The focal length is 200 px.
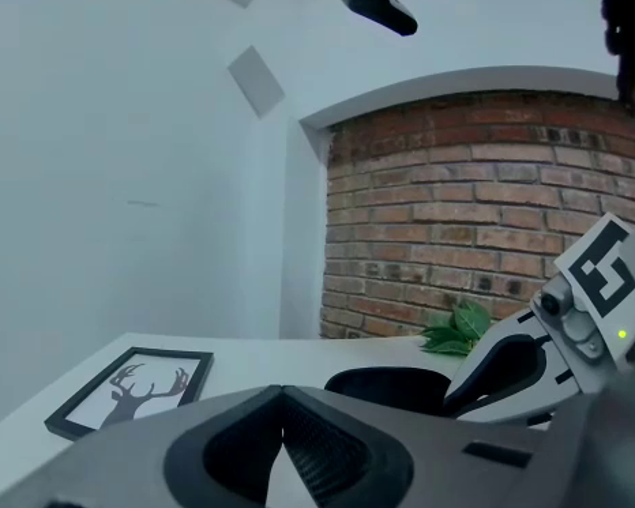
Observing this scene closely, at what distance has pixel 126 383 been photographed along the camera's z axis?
16.2cm

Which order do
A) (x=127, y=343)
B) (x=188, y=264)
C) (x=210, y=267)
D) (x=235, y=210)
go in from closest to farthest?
(x=127, y=343)
(x=188, y=264)
(x=210, y=267)
(x=235, y=210)

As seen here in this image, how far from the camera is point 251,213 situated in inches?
27.43

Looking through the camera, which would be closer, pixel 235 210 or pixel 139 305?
pixel 139 305

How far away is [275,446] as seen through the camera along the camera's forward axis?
77 millimetres

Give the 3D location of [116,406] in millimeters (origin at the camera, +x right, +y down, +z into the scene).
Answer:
(-218, 164, 120)

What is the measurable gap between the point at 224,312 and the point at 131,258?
33.2cm

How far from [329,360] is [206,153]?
2.179ft

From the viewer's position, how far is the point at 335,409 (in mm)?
71

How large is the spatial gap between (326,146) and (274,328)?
71.0cm

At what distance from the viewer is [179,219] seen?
1.627ft

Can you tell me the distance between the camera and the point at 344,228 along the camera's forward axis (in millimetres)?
738

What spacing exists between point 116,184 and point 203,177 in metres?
0.250

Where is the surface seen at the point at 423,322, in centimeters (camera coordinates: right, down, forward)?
(31.3, 18.8, 55.9)

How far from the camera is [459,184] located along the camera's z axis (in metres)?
0.531

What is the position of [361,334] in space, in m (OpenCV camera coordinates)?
(0.157, 0.269, 0.666)

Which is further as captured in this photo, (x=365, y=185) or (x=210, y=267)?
(x=365, y=185)

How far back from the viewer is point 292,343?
0.387 m

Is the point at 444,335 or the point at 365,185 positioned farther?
the point at 365,185

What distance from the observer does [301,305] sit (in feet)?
2.311

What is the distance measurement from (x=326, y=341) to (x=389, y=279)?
1.024 ft

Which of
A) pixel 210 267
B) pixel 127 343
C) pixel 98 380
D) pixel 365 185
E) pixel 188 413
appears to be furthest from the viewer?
pixel 365 185

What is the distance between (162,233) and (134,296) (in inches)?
7.26
